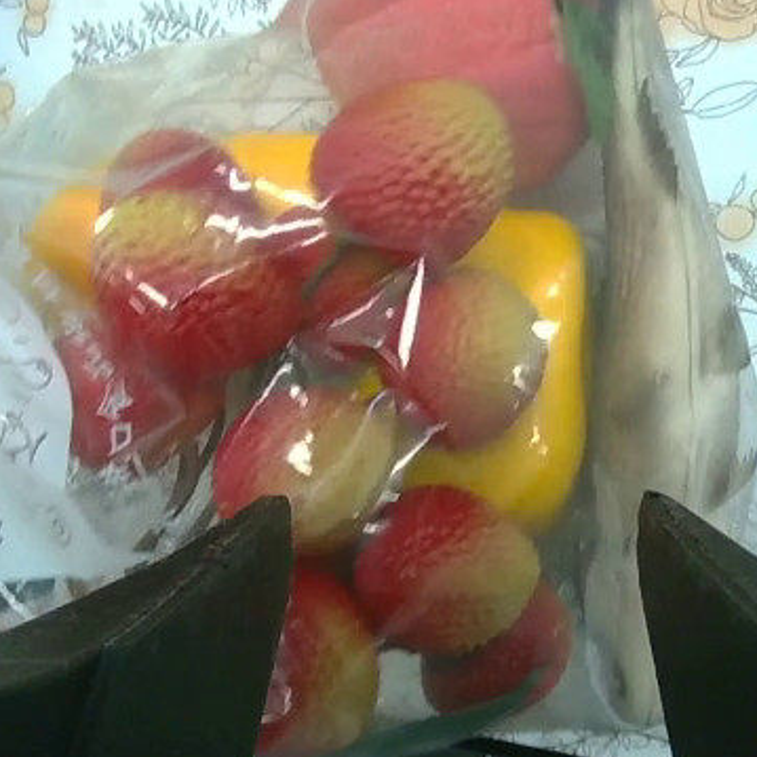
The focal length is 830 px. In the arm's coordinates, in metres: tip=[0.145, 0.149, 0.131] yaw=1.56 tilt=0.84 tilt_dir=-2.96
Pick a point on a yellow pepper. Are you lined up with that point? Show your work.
Yellow pepper: at (561, 384)
Where the gripper would land, going straight down: (488, 496)
Gap right in the image ≈ 0.014 m
Gap up in the image ≈ 0.023 m
Image right, in the arm's axes = (cos(yaw), sin(yaw)) = (cos(1.56), sin(1.56)) = (0.011, 1.000)
Image up, in the arm's axes = (-sin(yaw), cos(yaw)) = (-1.000, 0.011)
Move = gap right × image right + gap up × image up = 0.014 × (0.011, 1.000) + 0.023 × (-1.000, 0.011) = (-0.023, 0.014) m
Target = tip + move = (0.145, 0.149) + (-0.023, 0.014) = (0.122, 0.163) m
Distance to move = √((-0.023)² + 0.014²) = 0.027 m
Lined up (within 0.02 m)? 0.027 ≥ 0.02, so no
